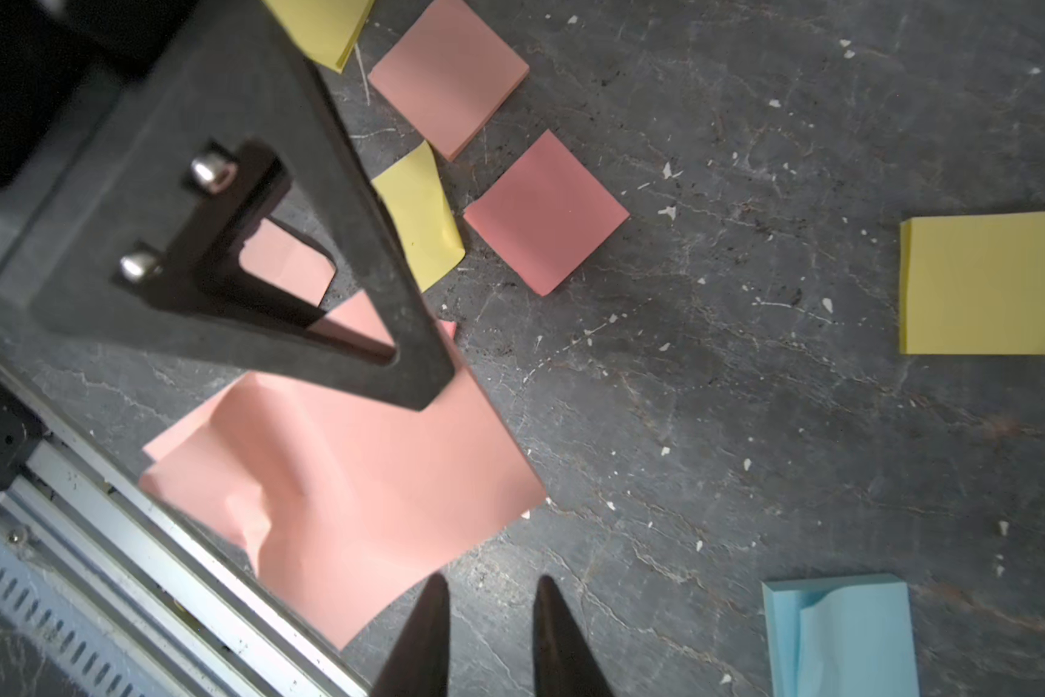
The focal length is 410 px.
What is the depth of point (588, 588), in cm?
26.7
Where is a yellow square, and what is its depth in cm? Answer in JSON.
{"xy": [409, 186], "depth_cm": 27.2}
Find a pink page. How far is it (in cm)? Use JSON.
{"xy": [546, 214], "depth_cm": 26.4}
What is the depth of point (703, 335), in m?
0.262
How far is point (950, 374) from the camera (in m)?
0.253
